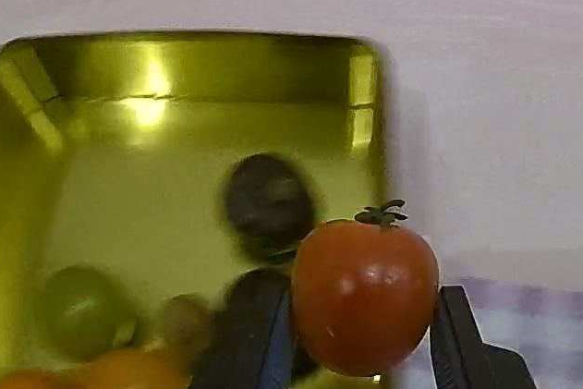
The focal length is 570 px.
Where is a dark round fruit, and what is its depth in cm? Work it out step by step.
Location: (267, 192)
Edge pixels: (227, 224), (307, 184)
Span in pixels = sqrt((307 - 227)^2 + (224 - 184)^2) = 89 px
Actual span ≈ 3.4 cm
Distance from the camera = focal length * actual span / span in pixels = 570 * 3.4 / 89 = 21.8 cm
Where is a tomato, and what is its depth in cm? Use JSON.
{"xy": [364, 298], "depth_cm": 10.9}
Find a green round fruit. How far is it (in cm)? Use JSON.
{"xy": [78, 308], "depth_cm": 17.6}
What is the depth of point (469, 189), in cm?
24.4
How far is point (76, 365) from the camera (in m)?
0.19
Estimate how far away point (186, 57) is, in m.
0.23
